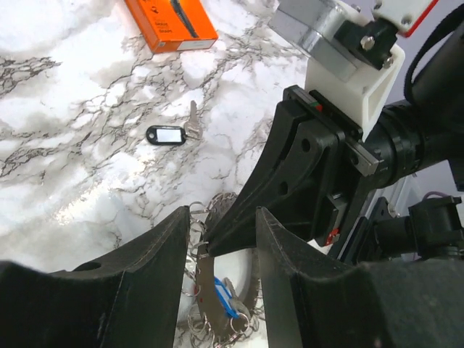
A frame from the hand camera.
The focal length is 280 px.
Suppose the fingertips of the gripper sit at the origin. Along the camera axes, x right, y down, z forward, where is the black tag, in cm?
(-7.6, -6.5, 15.9)

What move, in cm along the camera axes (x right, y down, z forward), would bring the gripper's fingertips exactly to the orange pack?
(-7.0, -20.5, 19.5)

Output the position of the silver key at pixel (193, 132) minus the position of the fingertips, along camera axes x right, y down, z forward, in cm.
(-4.2, -7.3, 19.3)

